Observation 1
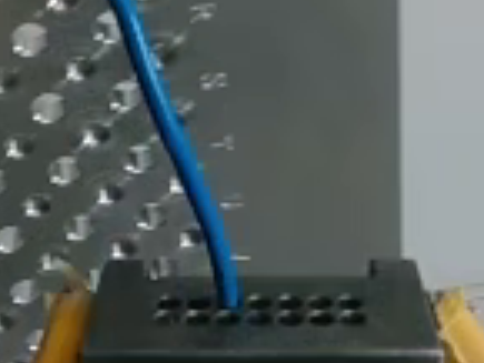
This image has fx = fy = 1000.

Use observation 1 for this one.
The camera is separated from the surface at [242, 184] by 280 mm.
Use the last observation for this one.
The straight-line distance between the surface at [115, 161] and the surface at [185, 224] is 30 mm.
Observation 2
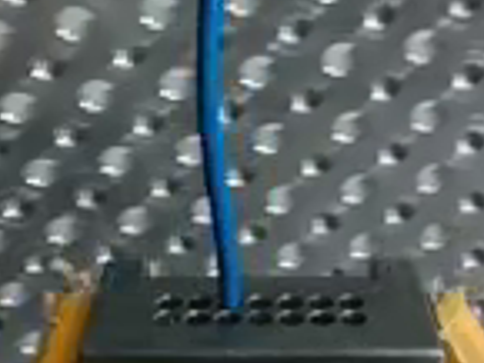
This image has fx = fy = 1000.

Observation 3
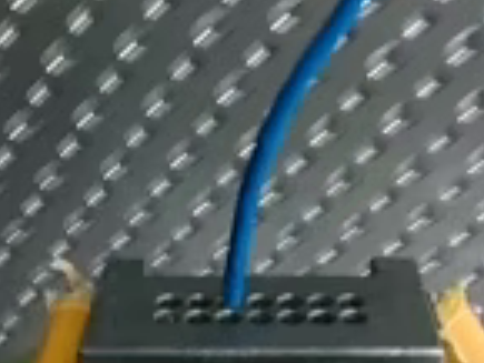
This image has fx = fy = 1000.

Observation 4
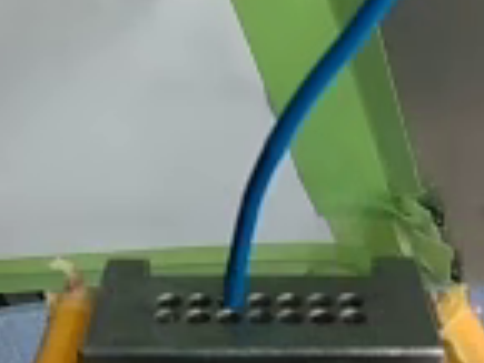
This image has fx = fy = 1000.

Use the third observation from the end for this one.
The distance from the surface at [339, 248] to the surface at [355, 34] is 66 mm.
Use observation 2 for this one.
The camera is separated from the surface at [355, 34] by 237 mm.
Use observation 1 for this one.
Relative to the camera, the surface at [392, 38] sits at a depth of 259 mm.
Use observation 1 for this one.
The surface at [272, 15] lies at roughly 251 mm from the camera.
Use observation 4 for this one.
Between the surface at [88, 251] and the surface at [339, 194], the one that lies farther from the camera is the surface at [88, 251].
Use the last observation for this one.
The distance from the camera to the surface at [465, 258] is 390 mm.
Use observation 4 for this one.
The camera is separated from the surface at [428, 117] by 342 mm.
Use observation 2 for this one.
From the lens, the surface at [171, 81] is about 244 mm away.
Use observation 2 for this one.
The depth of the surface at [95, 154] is 256 mm.
